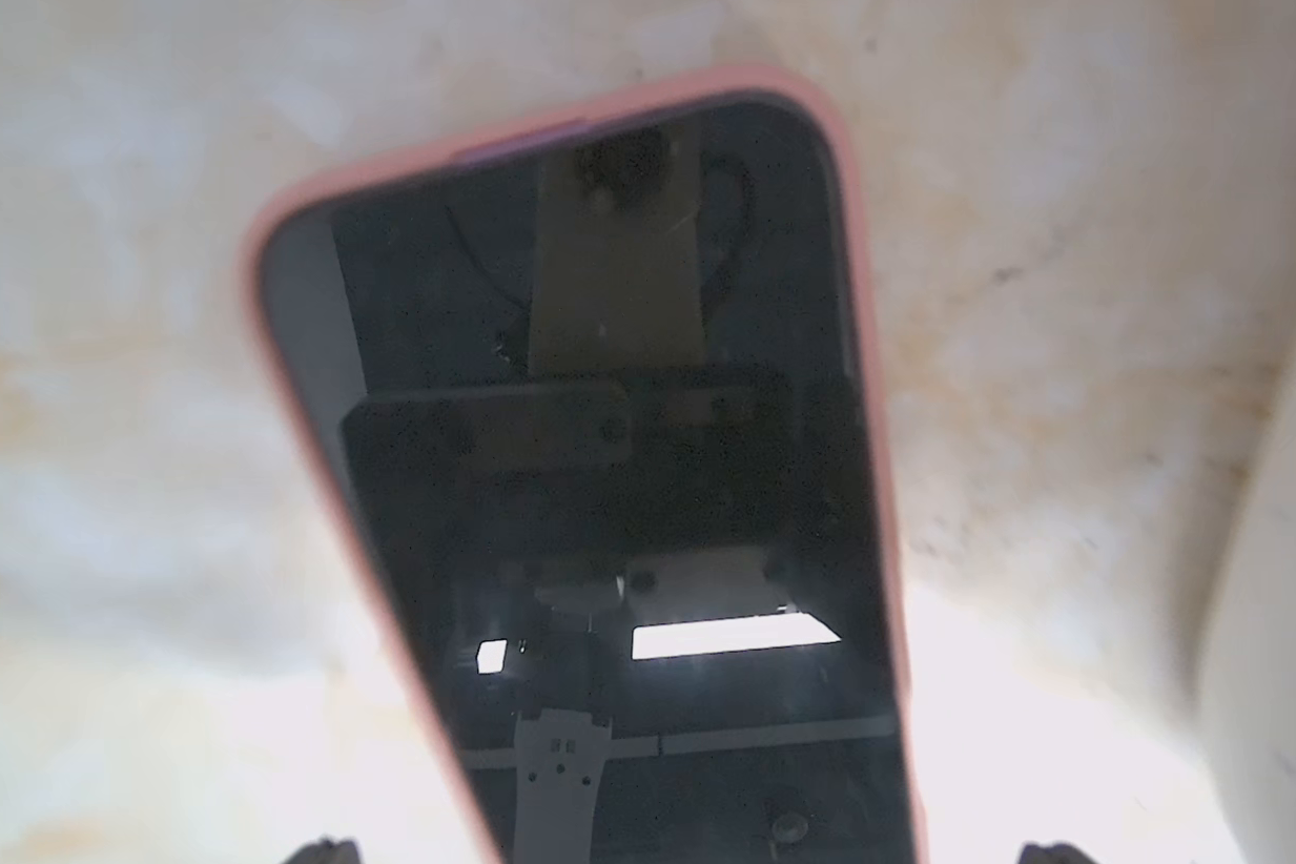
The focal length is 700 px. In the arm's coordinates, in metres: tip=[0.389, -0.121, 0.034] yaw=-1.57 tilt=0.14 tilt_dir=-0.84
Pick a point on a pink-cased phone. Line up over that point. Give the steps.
Pink-cased phone: at (569, 123)
Where the gripper would land: (648, 734)
Error right in the image ≈ -0.009 m
Error up in the image ≈ 0.086 m
Image right, in the arm's axes = (cos(yaw), sin(yaw)) = (cos(-1.57), sin(-1.57)) = (0.001, -1.000)
Image up, in the arm's axes = (-sin(yaw), cos(yaw)) = (1.000, 0.001)
Move = error right * image right + error up * image up = -0.009 * (0.001, -1.000) + 0.086 * (1.000, 0.001) = (0.086, 0.009) m
Goal = tip + move = (0.389, -0.121) + (0.086, 0.009) = (0.475, -0.112) m
Distance to move = sqrt(0.086^2 + 0.009^2) = 0.086 m
Lined up to begin with (within 0.02 m)? 0.086 >= 0.02, so no
